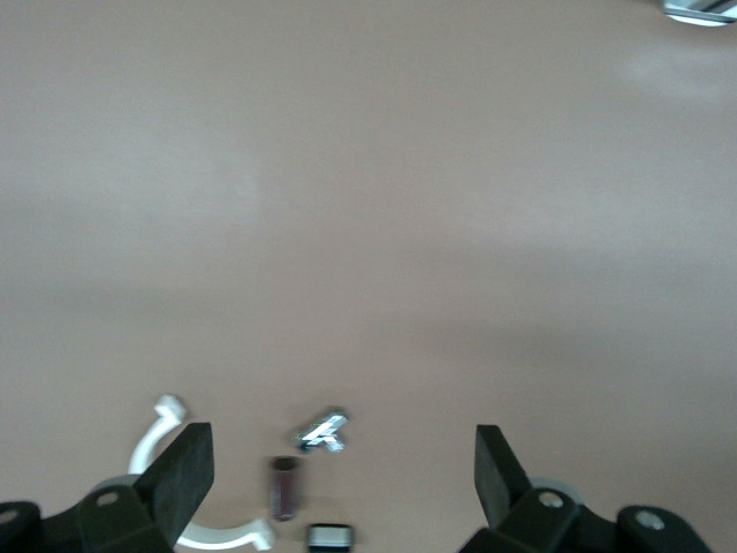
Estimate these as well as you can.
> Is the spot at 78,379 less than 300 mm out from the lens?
no
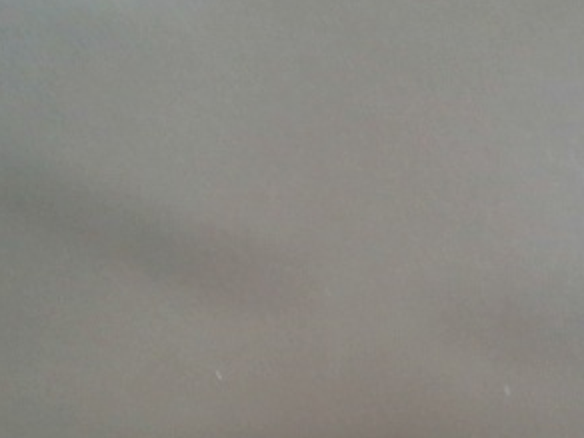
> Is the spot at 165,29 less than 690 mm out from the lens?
yes
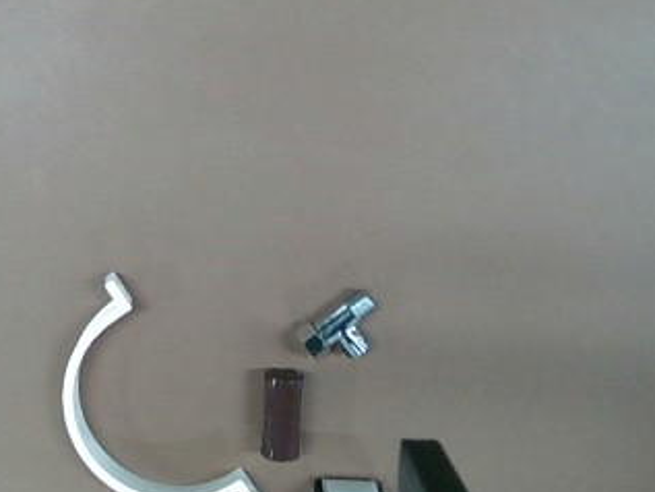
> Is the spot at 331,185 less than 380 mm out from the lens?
no
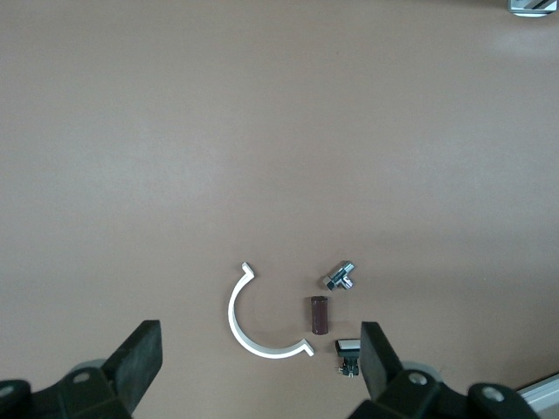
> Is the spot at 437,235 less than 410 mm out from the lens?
no
